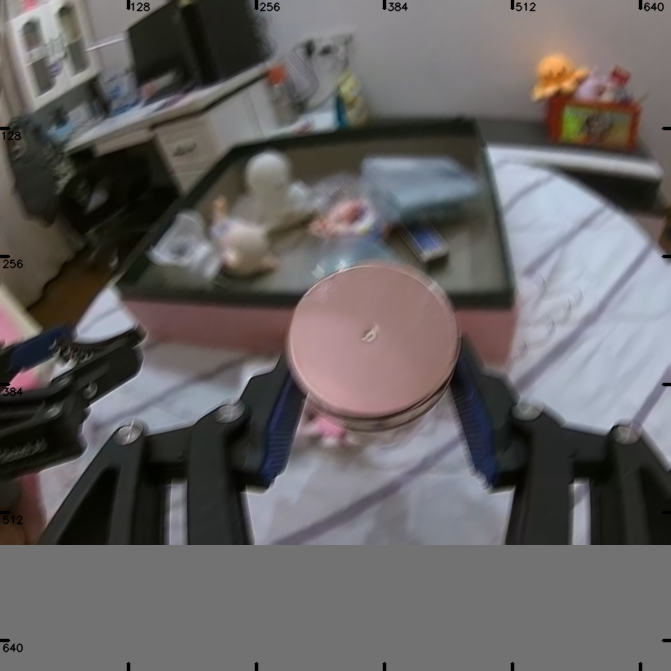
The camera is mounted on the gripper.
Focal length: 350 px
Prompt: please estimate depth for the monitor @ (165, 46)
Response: 1.3 m

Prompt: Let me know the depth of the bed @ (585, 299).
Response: 0.2 m

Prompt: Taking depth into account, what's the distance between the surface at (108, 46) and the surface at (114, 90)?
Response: 0.3 m

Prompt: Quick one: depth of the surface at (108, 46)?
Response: 1.6 m

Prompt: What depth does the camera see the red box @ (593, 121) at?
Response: 0.8 m

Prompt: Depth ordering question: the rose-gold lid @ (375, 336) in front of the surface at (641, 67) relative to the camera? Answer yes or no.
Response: Yes

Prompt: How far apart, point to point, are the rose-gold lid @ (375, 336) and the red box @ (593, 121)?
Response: 1.2 m

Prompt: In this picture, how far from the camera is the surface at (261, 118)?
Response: 1.3 m

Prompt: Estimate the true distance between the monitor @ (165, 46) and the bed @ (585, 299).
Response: 1.8 m

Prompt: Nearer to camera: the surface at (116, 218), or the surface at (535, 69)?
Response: The surface at (535, 69)

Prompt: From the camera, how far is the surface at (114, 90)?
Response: 1.8 m

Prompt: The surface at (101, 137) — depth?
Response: 1.3 m

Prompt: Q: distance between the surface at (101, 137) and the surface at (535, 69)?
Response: 1.9 m

